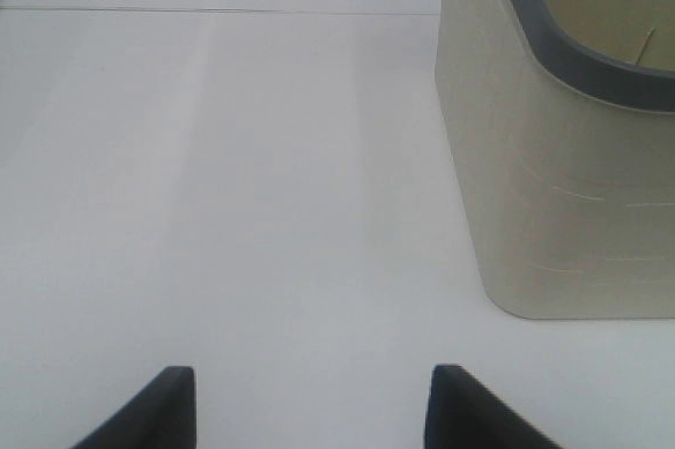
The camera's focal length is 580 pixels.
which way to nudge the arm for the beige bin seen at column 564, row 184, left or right right
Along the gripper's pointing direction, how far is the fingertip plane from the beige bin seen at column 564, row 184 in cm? 20.1 cm
